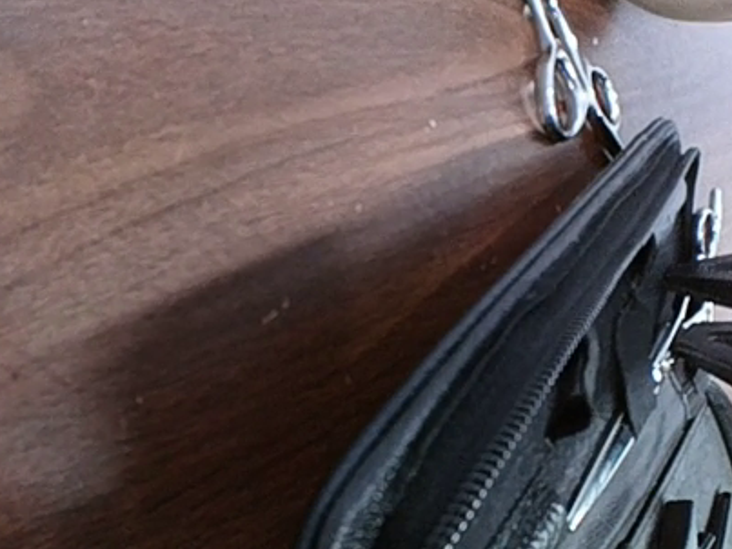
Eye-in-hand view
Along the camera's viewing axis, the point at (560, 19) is 20 centimetres out.
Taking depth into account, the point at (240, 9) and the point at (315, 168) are 4 centimetres apart.
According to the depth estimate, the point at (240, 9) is 12 centimetres from the camera.
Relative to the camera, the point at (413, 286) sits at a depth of 14 centimetres.
